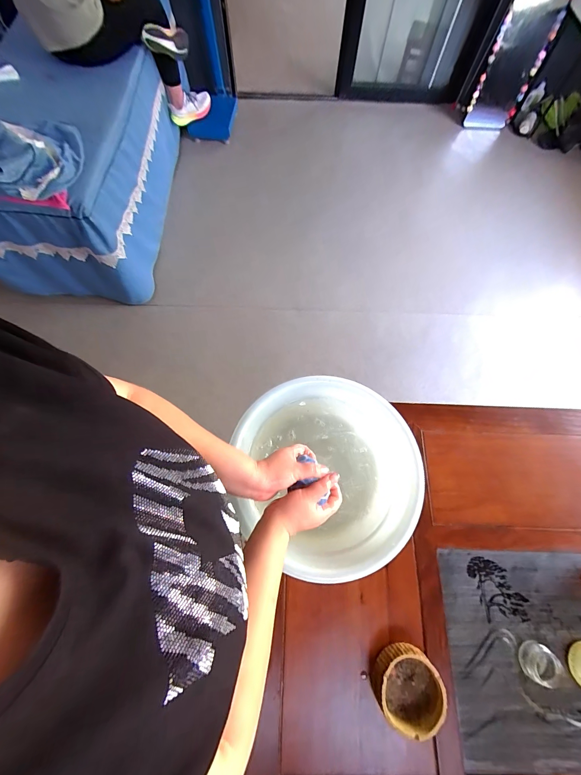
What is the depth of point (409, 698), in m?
0.528
